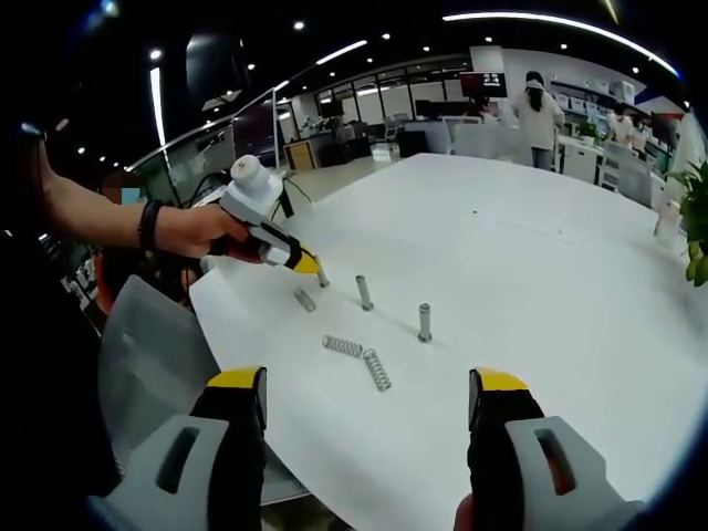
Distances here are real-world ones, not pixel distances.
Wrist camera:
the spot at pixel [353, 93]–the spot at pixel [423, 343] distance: 626.3 cm
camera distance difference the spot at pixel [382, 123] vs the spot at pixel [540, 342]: 463.7 cm
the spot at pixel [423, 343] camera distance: 27.1 cm
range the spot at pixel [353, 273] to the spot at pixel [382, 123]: 572.3 cm
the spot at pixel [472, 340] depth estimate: 25.6 cm
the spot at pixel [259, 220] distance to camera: 26.9 cm
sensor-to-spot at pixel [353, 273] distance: 40.7 cm
